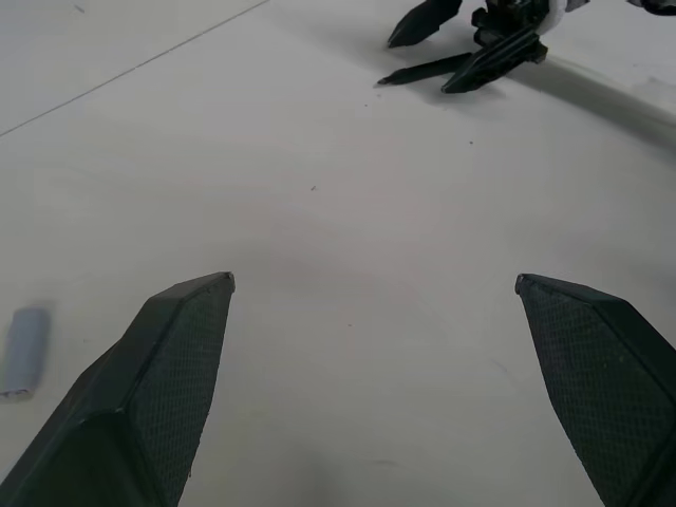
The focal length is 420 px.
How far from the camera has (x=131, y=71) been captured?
0.264m

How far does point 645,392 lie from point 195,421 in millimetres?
75

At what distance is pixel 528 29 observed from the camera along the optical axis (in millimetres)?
292

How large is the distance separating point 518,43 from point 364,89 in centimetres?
11.1

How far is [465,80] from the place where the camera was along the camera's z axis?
0.969ft

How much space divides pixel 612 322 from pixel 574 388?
1.7cm

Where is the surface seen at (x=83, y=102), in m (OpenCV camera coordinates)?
(-0.147, -0.088, 0.238)

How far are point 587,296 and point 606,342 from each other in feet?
0.036

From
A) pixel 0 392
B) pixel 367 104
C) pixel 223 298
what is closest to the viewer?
pixel 223 298

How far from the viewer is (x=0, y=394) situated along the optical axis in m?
0.143

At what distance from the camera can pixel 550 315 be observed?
8.7 centimetres

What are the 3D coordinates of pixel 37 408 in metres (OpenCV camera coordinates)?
(-0.103, 0.053, 0.142)

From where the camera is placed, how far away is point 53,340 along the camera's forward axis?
0.155m

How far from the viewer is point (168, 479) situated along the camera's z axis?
0.065 metres

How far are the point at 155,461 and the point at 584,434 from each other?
0.074 metres

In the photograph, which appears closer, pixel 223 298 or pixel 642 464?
pixel 642 464

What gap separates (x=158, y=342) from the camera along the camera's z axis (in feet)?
0.212

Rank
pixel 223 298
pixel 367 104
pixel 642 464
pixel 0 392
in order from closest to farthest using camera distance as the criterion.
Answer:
1. pixel 642 464
2. pixel 223 298
3. pixel 0 392
4. pixel 367 104

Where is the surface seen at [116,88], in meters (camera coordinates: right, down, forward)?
(-0.135, -0.102, 0.251)

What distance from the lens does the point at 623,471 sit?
6.5cm

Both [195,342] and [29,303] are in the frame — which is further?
[29,303]
